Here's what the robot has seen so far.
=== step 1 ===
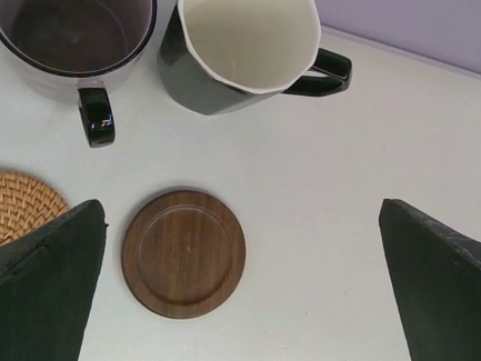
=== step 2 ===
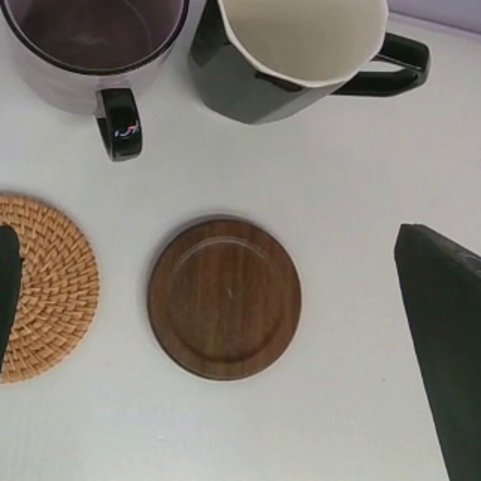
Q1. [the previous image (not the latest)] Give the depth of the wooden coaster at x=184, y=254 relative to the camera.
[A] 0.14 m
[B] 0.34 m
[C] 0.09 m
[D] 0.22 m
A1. B

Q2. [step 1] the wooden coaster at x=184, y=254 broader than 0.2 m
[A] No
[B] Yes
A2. A

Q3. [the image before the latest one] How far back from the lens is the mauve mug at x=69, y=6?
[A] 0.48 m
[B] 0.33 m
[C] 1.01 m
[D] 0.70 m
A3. B

